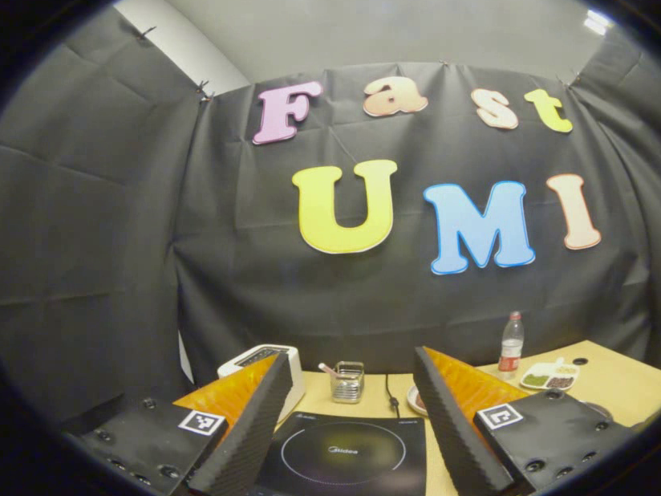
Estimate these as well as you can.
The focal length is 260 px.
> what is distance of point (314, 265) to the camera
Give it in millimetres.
Roughly 819 mm
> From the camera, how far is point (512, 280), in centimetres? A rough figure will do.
Roughly 68 cm
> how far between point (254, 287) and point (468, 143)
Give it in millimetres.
Roughly 976 mm
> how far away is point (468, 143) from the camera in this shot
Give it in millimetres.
Roughly 777 mm
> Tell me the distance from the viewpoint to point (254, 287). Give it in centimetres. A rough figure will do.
Roughly 85 cm
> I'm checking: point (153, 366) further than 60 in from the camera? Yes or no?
No
